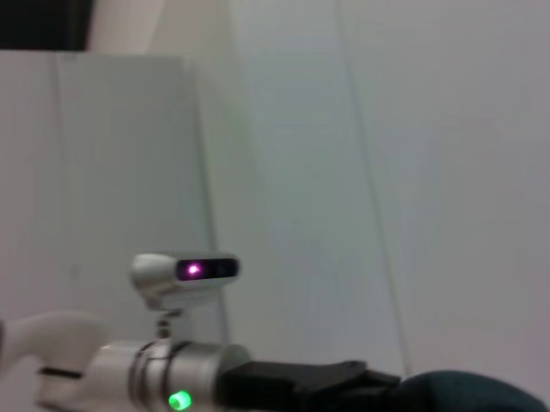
<question>Depth-wise, which is further back, point (1, 261) or point (528, 204)? Answer in JSON.</question>
<answer>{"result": "point (1, 261)"}</answer>
<question>Given point (265, 215) and point (232, 302), return the one closer to the camera. Answer in JSON.</question>
<answer>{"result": "point (265, 215)"}</answer>
<question>How far into the scene is point (302, 91), counting from the camera? (in mm) Answer in JSON.</question>
<answer>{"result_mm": 836}</answer>
<question>Check: point (453, 49) nearer than 280 mm to camera? Answer in JSON.</question>
<answer>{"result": false}</answer>
<question>Can you measure point (265, 215) to point (1, 261)? (in mm) Answer in JSON.</question>
<answer>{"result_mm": 712}</answer>
<question>What's the camera depth reading for point (68, 257)? (in mm) Answer in JSON.</question>
<answer>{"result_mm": 1330}</answer>
